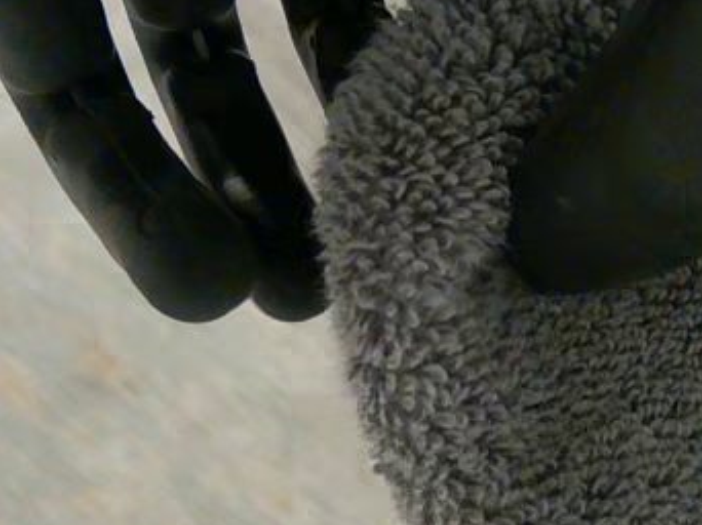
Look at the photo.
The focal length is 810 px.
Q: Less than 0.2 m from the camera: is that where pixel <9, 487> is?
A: No
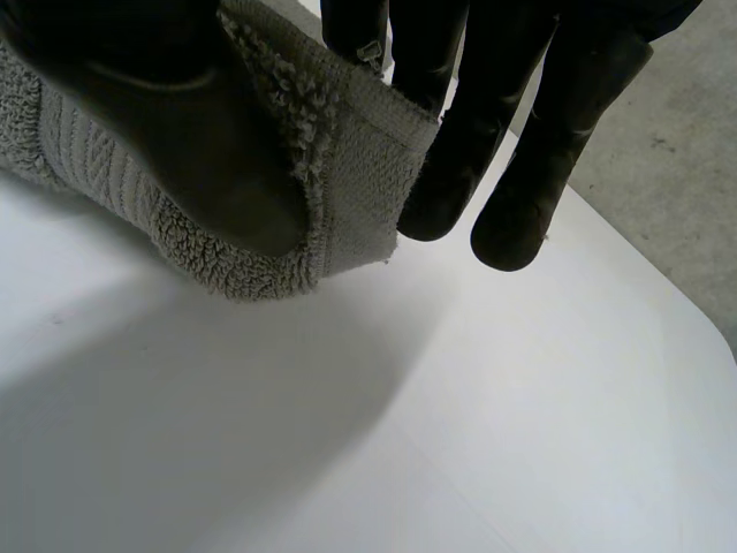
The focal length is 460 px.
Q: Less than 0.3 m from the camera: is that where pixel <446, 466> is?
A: Yes
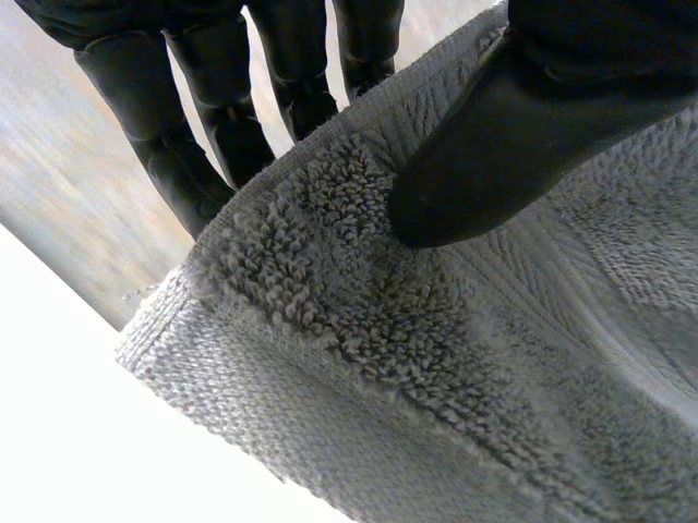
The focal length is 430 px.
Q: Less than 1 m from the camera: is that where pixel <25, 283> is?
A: Yes
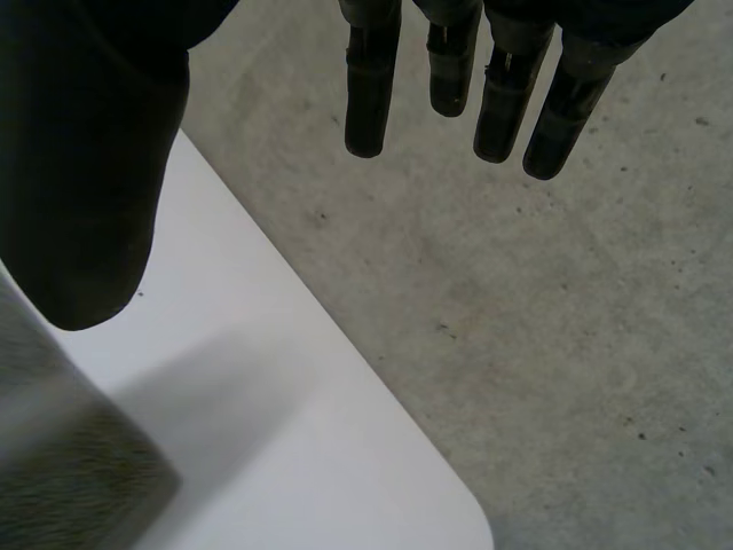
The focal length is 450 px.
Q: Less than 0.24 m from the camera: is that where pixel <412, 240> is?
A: No
